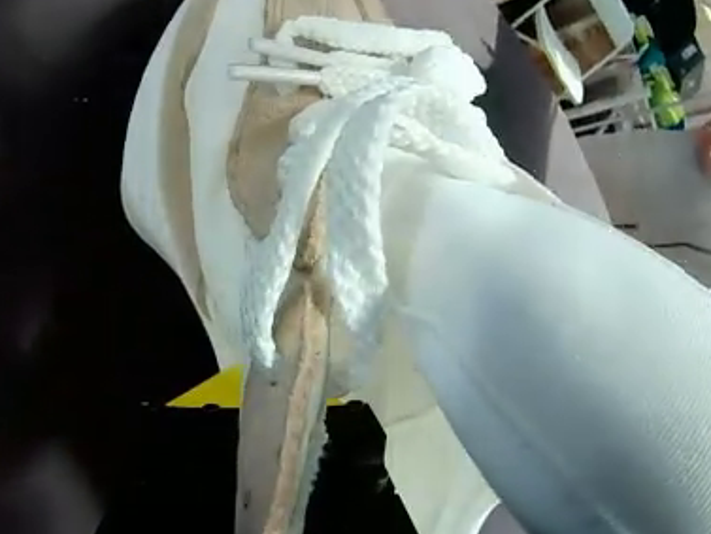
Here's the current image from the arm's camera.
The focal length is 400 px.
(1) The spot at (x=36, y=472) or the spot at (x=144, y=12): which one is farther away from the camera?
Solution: the spot at (x=144, y=12)
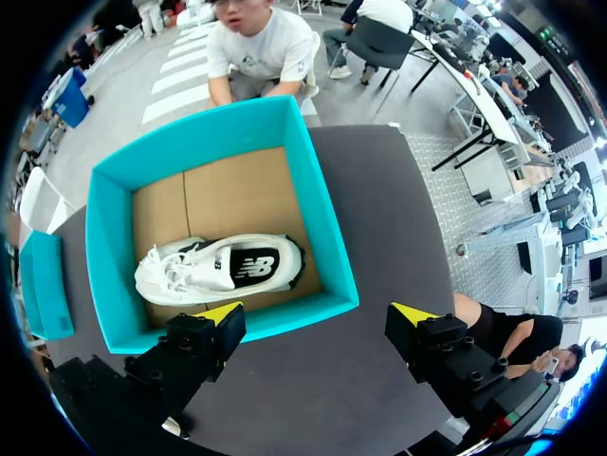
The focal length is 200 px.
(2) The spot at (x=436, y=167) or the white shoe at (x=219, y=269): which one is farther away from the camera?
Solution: the spot at (x=436, y=167)
